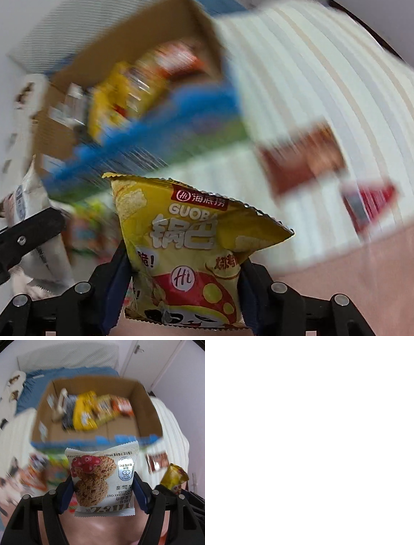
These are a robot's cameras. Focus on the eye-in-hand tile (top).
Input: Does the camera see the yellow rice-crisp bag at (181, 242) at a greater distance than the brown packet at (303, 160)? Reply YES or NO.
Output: NO
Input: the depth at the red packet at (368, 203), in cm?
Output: 18.0 centimeters
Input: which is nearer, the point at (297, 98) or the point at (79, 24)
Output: the point at (297, 98)
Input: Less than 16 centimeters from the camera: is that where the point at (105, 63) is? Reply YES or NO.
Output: NO
